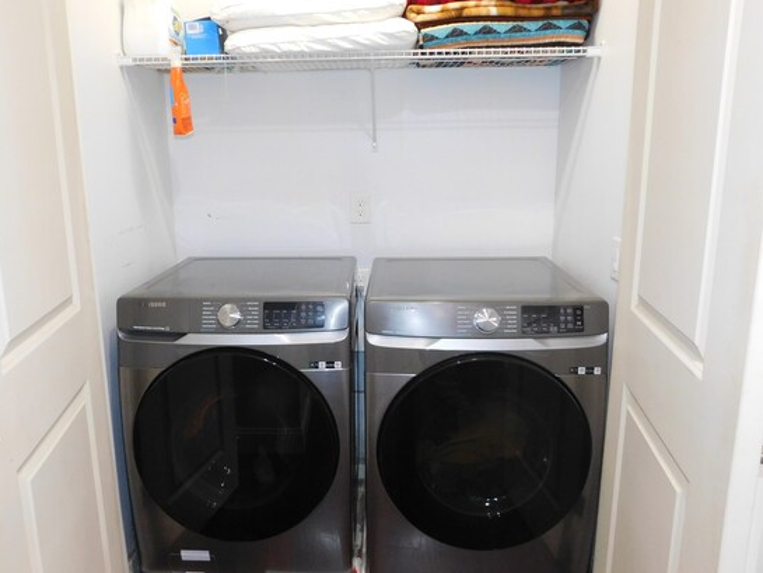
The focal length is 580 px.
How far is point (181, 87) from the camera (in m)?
1.67
